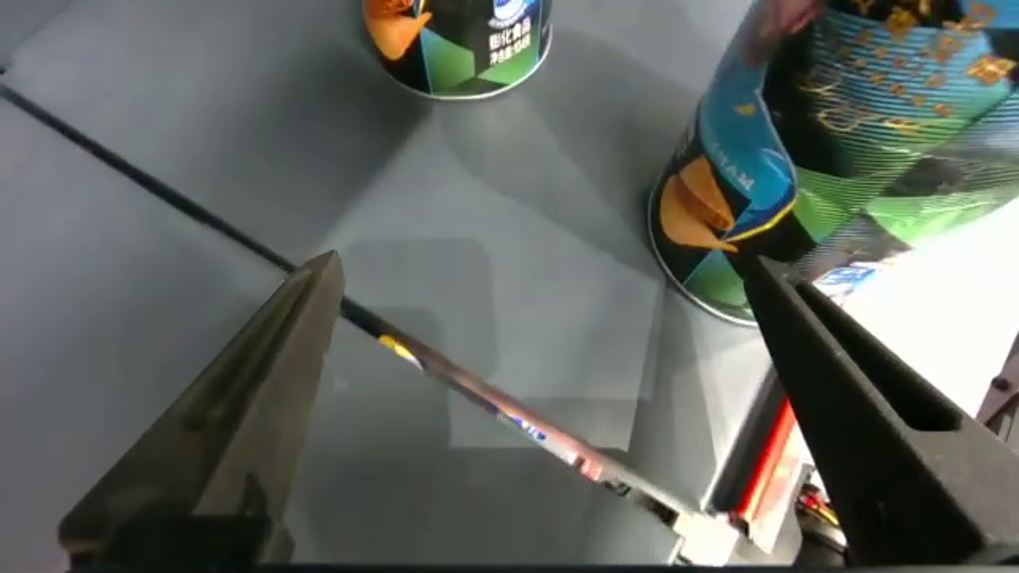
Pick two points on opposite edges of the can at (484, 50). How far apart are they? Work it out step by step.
Actual size ≈ 6.1 cm
Opposite edges: (374, 50), (546, 50)
Size in pixels = 546 - 374 = 172 px
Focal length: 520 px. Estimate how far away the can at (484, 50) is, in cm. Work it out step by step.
Depth = focal length · actual size / size in pixels = 520 · 6.1 / 172 = 18.4 cm
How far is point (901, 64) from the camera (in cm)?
7.8
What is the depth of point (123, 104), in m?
0.192
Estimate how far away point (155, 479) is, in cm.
6.6
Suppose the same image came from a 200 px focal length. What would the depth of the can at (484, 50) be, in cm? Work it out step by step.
Depth = focal length · actual size / size in pixels = 200 · 6.1 / 172 = 7.1 cm
